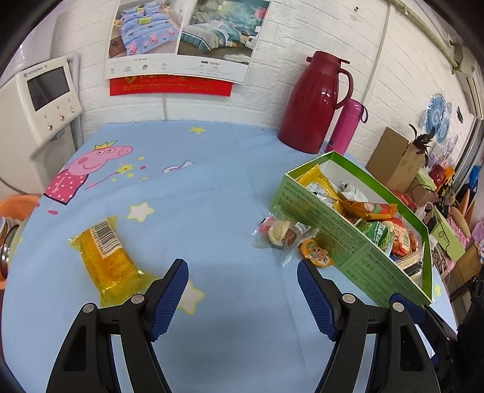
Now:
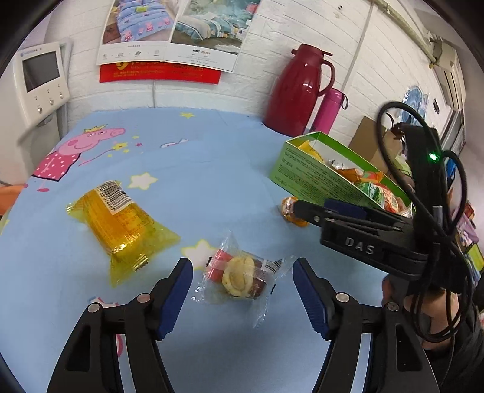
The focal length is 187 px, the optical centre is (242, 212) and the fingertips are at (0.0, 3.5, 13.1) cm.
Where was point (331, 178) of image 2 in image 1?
[332, 219]
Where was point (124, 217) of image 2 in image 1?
[112, 262]
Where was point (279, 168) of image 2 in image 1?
[279, 202]
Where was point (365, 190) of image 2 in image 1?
[370, 232]
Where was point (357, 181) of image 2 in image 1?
[365, 218]
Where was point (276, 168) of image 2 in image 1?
[276, 201]
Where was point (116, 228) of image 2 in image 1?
[104, 271]
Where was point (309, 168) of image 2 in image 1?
[309, 206]
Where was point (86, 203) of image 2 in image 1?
[82, 242]
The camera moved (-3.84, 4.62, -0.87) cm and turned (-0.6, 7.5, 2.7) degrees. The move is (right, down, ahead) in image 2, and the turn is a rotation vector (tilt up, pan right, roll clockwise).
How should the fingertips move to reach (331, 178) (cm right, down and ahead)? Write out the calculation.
Same point in image 1: (332, 219)
Lens distortion: too large to triangulate
Estimated depth ≈ 22.5 cm
Right of the camera ≈ 11.8 cm
Down from the camera ≈ -4.5 cm
Offset = (right, down, depth) - fingertips = (11.8, -4.5, 22.5) - (0.0, 3.5, 13.1) = (11.8, -8.0, 9.4) cm
Would closing now pinch that exact spot? no
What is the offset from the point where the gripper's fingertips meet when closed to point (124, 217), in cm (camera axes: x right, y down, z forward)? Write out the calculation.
Same point in image 1: (112, 262)
Lens distortion: too large to triangulate
Estimated depth ≈ 12.7 cm
Right of the camera ≈ -9.4 cm
Down from the camera ≈ 0.4 cm
Offset = (right, down, depth) - fingertips = (-9.4, 0.4, 12.7) - (0.0, 3.5, 13.1) = (-9.4, -3.1, -0.4) cm
Would closing now pinch that exact spot? no
